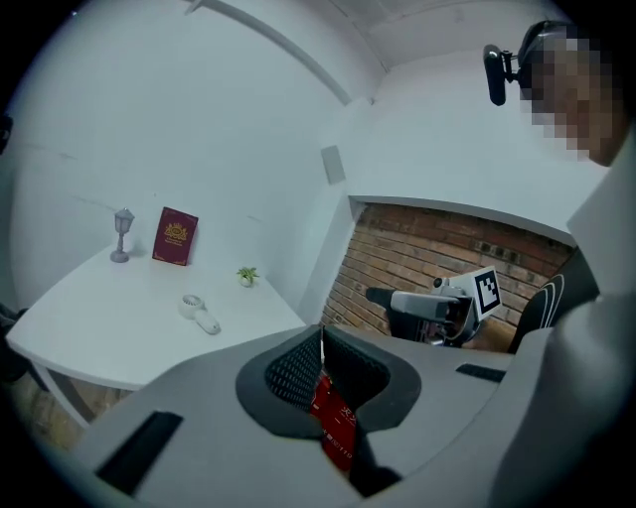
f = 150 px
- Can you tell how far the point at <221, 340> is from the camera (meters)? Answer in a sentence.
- The depth of the point at <221, 340> is 0.298 m.
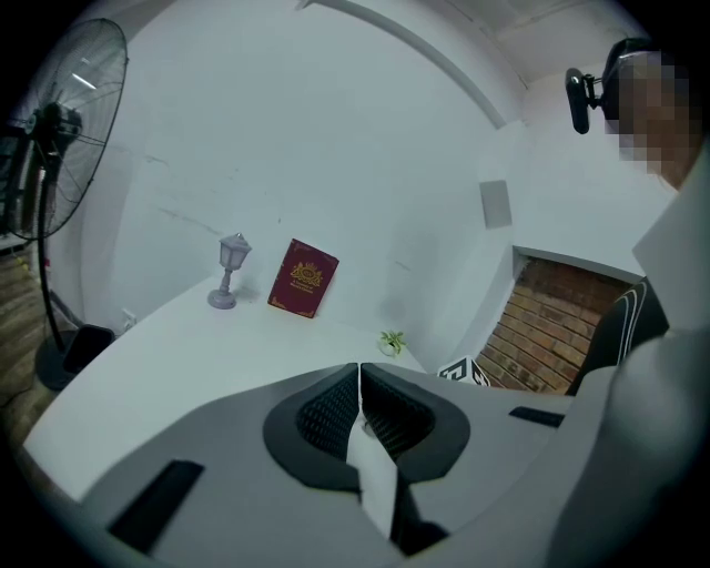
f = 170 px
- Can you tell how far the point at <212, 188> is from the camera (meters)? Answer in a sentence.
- The depth of the point at <212, 188> is 0.385 m.
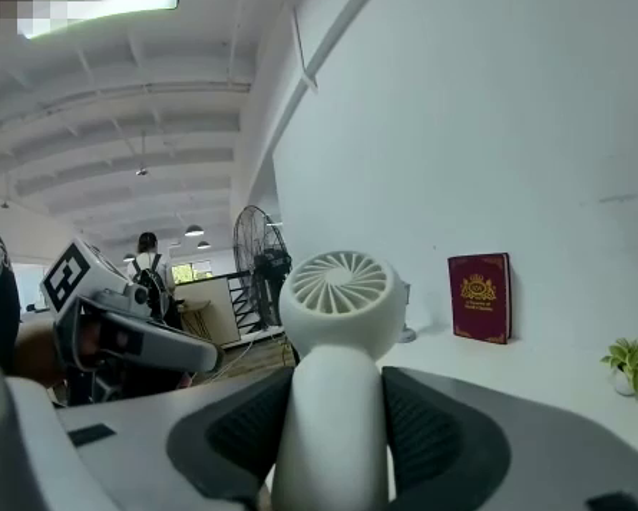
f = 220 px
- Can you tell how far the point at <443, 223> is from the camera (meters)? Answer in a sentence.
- The depth of the point at <443, 223> is 0.564 m.
